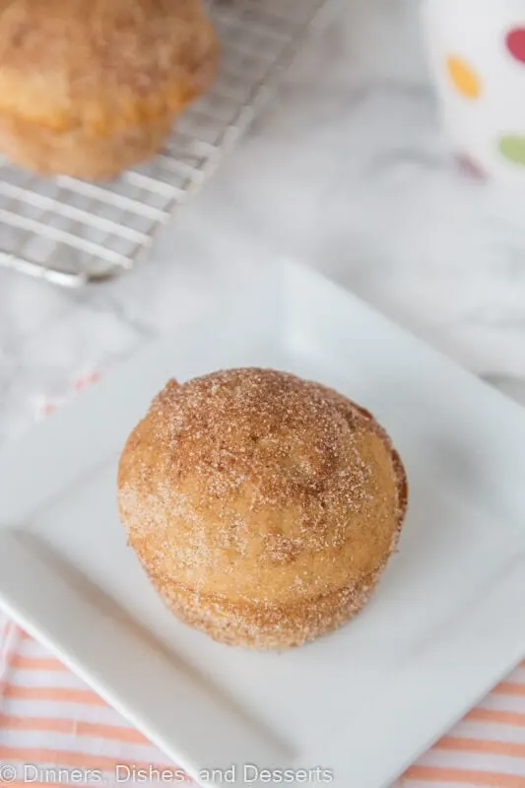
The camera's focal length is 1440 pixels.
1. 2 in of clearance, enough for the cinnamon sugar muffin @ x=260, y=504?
no
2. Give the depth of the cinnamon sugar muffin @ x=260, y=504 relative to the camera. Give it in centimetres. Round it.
Looks like 35 cm.
